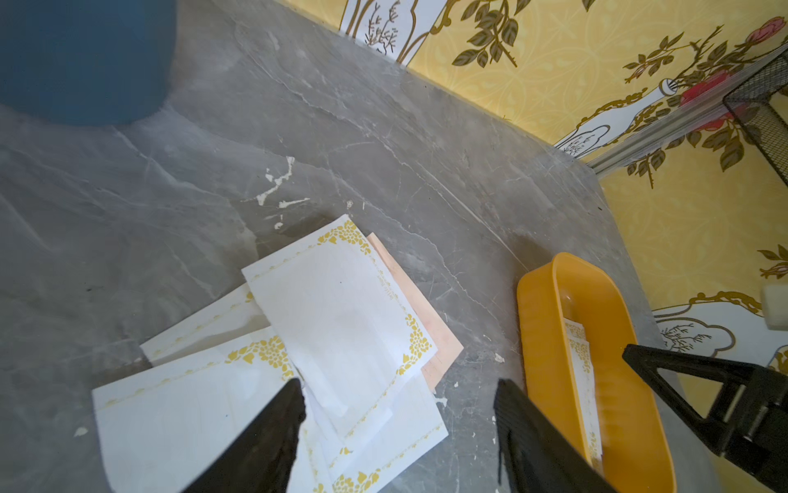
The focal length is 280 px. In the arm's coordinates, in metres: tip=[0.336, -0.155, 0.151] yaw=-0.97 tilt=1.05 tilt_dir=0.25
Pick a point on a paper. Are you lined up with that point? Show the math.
Paper: at (329, 296)
Where the gripper would land, going straight down: (299, 393)
Offset right in the picture ≈ 0.010 m
Offset up in the picture ≈ 0.064 m
Picture right, in the arm's axes = (cos(yaw), sin(yaw)) = (cos(-0.97), sin(-0.97)) = (0.565, -0.825)
Picture up, in the arm's axes = (-sin(yaw), cos(yaw)) = (0.825, 0.565)
Move = offset right × picture right + offset up × picture up = 0.010 × (0.565, -0.825) + 0.064 × (0.825, 0.565) = (0.058, 0.028) m
New position = tip + move = (0.336, -0.155) + (0.058, 0.028) = (0.394, -0.127) m
Distance to move = √(0.058² + 0.028²) = 0.064 m
Lined up (within 0.02 m)? 0.064 ≥ 0.02, so no
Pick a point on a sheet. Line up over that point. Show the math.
Sheet: at (173, 413)
Where the gripper would land, going straight down: (299, 393)
Offset right in the picture ≈ -0.072 m
Offset up in the picture ≈ -0.010 m
Picture right, in the arm's axes = (cos(yaw), sin(yaw)) = (cos(-0.97), sin(-0.97)) = (0.565, -0.825)
Picture up, in the arm's axes = (-sin(yaw), cos(yaw)) = (0.825, 0.565)
Move = offset right × picture right + offset up × picture up = -0.072 × (0.565, -0.825) + (-0.010) × (0.825, 0.565) = (-0.049, 0.054) m
New position = tip + move = (0.336, -0.155) + (-0.049, 0.054) = (0.287, -0.101) m
Distance to move = √((-0.049)² + 0.054²) = 0.073 m
Lined up before the move (within 0.02 m)? 0.073 ≥ 0.02, so no
